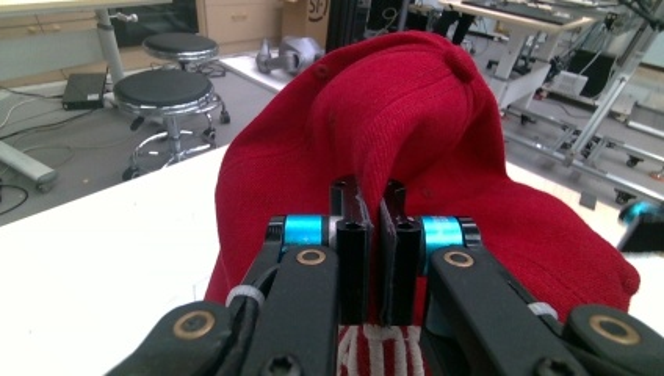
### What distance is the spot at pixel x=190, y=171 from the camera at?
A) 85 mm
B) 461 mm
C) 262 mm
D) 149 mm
B) 461 mm

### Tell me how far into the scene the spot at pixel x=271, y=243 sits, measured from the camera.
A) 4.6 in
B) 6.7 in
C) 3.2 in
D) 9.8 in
C) 3.2 in

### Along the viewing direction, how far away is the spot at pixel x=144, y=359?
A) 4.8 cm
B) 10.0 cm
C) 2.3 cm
A) 4.8 cm

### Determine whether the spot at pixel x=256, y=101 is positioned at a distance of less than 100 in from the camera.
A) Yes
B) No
A) Yes

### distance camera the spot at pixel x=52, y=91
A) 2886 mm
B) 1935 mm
B) 1935 mm

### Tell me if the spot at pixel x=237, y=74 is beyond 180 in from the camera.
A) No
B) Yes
A) No

